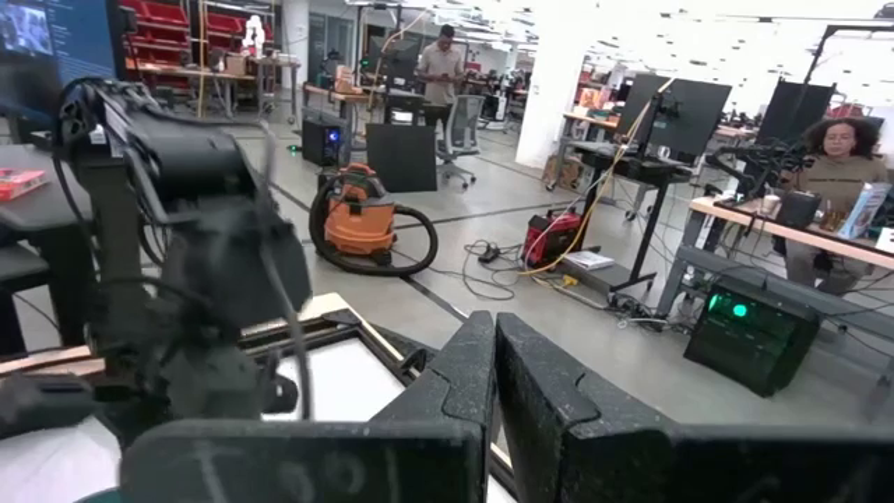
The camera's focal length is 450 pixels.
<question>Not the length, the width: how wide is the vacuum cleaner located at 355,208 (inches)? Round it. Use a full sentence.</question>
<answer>Width-wise, the vacuum cleaner located at 355,208 comes in at 26 in.</answer>
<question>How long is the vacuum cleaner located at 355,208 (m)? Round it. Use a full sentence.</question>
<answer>End to end, the vacuum cleaner located at 355,208 spans about 1.00 m.</answer>
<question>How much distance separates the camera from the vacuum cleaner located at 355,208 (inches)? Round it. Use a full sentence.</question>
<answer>The vacuum cleaner located at 355,208 lies at roughly 138 in from the camera.</answer>
